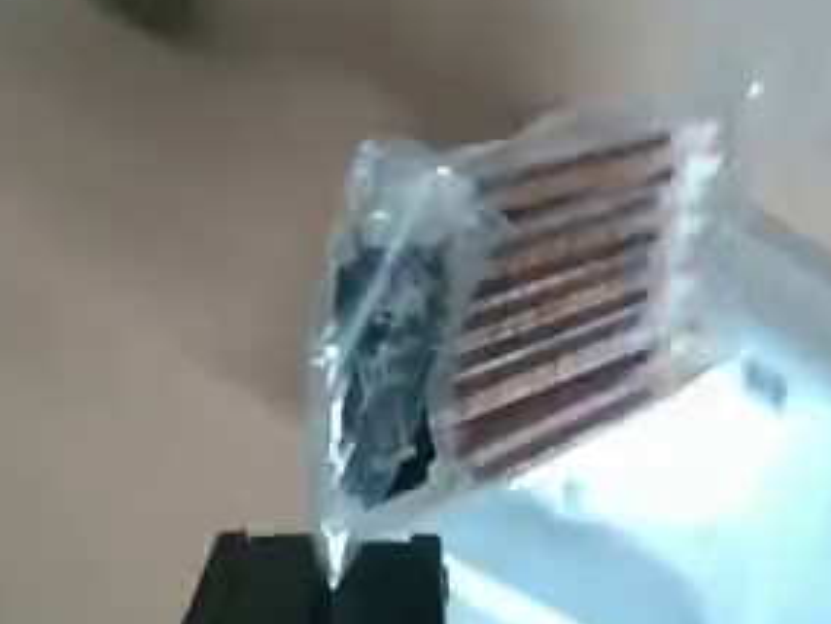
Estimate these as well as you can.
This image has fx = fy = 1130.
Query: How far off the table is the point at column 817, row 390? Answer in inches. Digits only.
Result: 4.6
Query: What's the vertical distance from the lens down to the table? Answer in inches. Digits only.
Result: 14.8
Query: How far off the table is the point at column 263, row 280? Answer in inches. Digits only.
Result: 0.0
